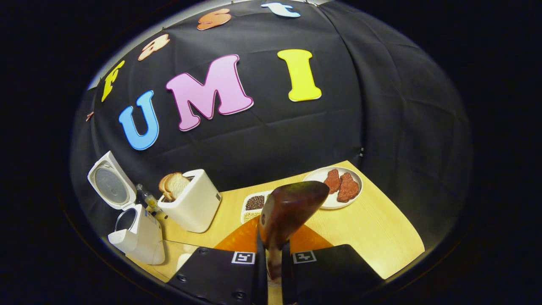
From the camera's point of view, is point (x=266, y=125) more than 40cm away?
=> yes
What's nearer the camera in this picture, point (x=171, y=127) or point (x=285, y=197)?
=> point (x=285, y=197)
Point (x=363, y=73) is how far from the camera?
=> 47.5cm
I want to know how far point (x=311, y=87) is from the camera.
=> 52.6cm
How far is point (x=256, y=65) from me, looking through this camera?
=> 45.8cm
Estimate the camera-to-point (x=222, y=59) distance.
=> 41.8cm
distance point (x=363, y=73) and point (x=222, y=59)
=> 71.7cm
